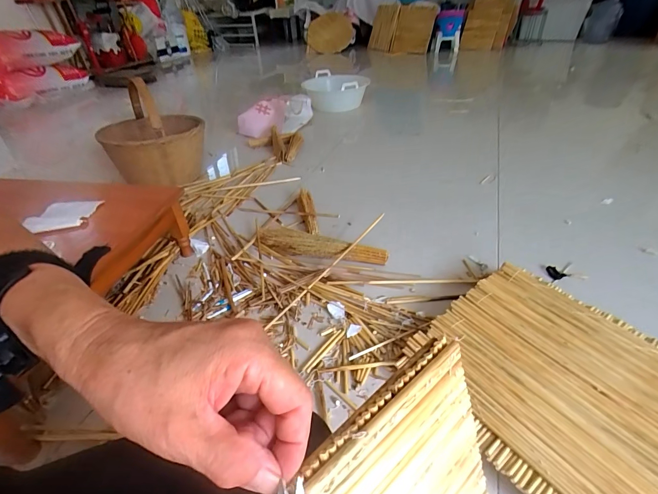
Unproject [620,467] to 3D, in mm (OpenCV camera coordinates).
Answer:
(480, 363, 569)

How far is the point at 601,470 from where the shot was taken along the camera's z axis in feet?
1.86

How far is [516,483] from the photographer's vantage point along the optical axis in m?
0.56

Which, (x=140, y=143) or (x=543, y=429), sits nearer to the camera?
(x=543, y=429)

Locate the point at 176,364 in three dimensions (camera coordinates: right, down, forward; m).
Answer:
(-0.076, 0.058, 0.172)

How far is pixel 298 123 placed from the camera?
1.98 meters

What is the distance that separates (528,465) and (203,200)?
1.26 metres

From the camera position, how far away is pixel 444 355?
0.801 ft

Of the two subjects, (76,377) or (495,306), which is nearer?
(76,377)

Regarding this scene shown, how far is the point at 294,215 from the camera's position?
1236 mm

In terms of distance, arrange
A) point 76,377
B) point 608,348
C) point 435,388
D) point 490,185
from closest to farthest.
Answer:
point 76,377 < point 435,388 < point 608,348 < point 490,185

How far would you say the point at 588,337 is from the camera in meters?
0.76

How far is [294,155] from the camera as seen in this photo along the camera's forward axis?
1646mm

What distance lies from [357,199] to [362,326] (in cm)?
83.0

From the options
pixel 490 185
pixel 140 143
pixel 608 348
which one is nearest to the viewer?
pixel 608 348

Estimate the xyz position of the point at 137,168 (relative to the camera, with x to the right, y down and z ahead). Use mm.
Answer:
(-710, -291, 1280)

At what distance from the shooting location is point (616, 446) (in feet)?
1.95

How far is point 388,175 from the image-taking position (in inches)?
58.96

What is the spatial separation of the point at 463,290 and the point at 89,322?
2.944ft

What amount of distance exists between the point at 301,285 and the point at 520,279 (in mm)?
577

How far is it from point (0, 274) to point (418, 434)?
0.943 feet

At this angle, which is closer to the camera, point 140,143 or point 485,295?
point 485,295

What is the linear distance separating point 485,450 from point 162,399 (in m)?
0.63
